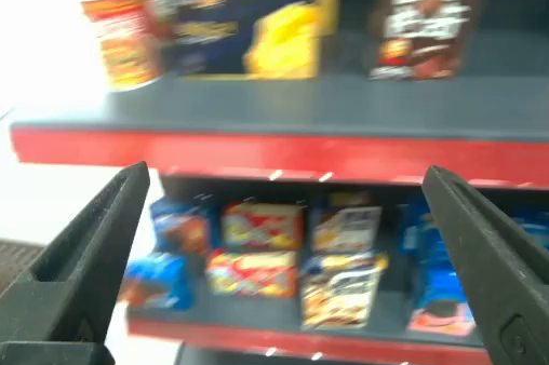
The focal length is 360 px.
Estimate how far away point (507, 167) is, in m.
0.305
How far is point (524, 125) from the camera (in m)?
0.342
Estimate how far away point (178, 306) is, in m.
0.616
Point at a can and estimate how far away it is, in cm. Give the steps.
Pixel: (118, 14)
Edge pixels: (100, 47), (152, 28)
Size in pixels = √((152 - 100)² + (47 - 28)²) = 55 px
Real size ≈ 5.8 cm
Depth = focal length · real size / size in pixels = 360 · 5.8 / 55 = 38.0 cm
